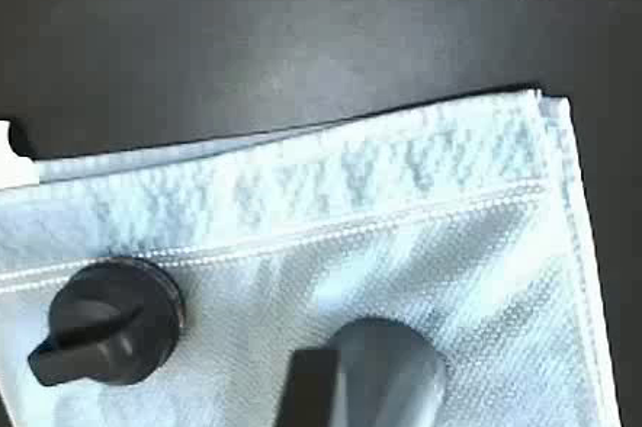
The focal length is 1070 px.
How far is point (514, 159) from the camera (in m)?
0.565
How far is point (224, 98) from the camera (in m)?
0.601
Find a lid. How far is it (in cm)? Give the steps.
Position in the image: (112, 323)
Endpoints: (47, 322), (182, 322)
Span in pixels = 182 − 47 = 135 px
Actual span ≈ 7.3 cm
Distance from the camera = focal length × actual span / span in pixels = 1070 × 7.3 / 135 = 57.9 cm
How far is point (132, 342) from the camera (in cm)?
57.8
